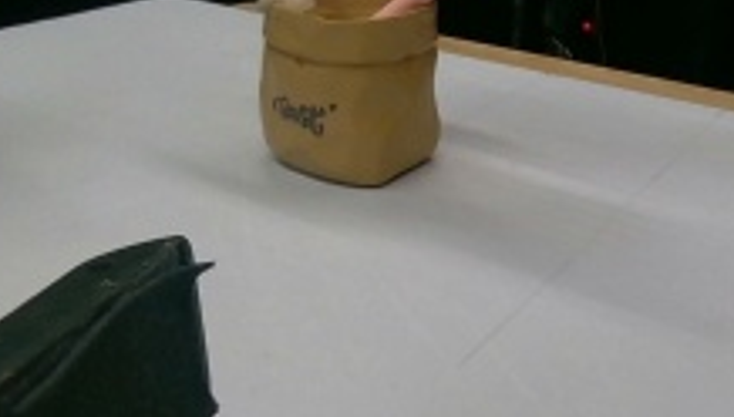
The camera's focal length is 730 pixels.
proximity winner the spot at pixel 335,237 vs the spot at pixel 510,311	the spot at pixel 510,311
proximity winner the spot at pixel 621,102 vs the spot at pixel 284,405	the spot at pixel 284,405
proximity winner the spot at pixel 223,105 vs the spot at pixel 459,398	the spot at pixel 459,398
